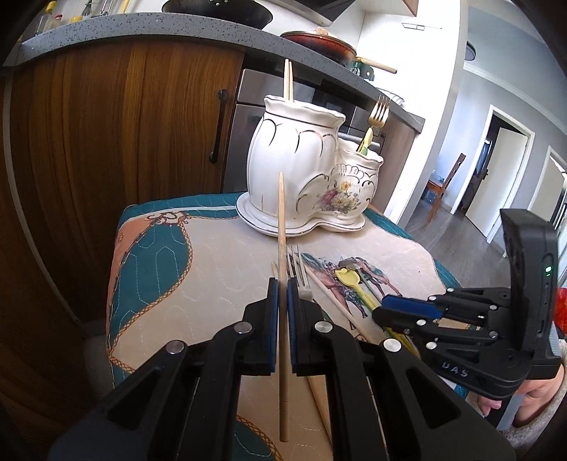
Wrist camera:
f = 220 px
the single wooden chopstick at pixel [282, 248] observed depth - 14.4 cm
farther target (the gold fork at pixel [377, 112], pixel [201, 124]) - pixel [201, 124]
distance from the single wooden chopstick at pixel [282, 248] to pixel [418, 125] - 114.0 cm
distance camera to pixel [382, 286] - 22.7 cm
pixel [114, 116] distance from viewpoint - 24.4 cm
